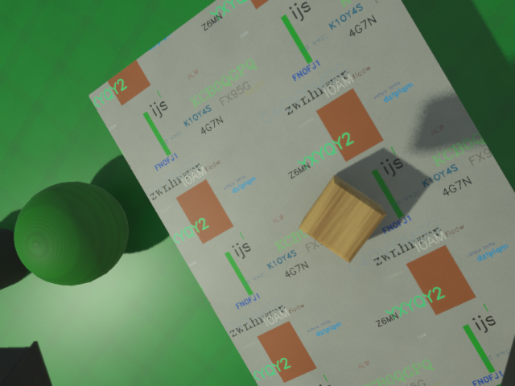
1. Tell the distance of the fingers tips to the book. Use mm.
about 112 mm
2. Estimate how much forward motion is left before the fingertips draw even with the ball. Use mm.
about 101 mm
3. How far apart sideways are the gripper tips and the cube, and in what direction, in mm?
right 29 mm
